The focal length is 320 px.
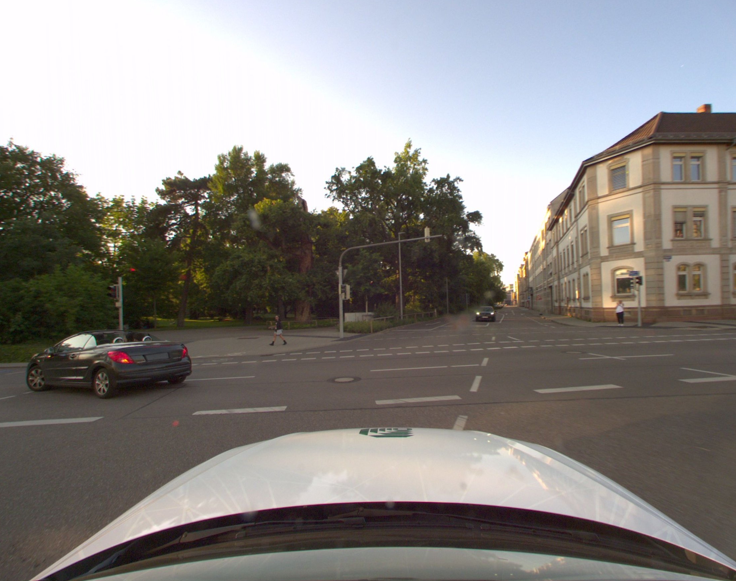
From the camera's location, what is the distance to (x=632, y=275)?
66.3 ft

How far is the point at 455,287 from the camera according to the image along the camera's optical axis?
185 feet

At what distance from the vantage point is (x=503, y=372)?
24.5 feet

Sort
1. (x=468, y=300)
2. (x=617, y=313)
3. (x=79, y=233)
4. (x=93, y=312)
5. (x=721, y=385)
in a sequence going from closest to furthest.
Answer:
(x=721, y=385), (x=93, y=312), (x=617, y=313), (x=79, y=233), (x=468, y=300)

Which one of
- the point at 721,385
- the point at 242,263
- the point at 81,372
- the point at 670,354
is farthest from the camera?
the point at 242,263

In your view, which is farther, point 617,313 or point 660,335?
point 617,313

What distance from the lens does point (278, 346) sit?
1655cm

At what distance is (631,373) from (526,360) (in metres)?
2.60

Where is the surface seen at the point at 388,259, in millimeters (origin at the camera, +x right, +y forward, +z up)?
(2356, 35684, 3349)

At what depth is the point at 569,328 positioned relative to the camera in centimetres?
2127

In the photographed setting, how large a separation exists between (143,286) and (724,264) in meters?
47.5

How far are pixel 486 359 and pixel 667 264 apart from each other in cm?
2043

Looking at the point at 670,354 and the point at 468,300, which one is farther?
the point at 468,300

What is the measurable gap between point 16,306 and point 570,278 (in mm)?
42911

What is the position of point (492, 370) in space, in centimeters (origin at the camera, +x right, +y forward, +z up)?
(307, 770, -196)

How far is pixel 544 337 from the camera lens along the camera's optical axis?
15.2 metres

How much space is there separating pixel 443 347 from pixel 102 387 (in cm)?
1067

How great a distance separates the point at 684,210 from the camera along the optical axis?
21141 mm

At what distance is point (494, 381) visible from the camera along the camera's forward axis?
6.51 metres

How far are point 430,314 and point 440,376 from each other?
3431 cm

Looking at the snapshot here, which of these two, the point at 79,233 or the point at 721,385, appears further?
the point at 79,233

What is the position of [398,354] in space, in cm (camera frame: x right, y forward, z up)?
(116, 1182, -234)

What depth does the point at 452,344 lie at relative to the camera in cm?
1399
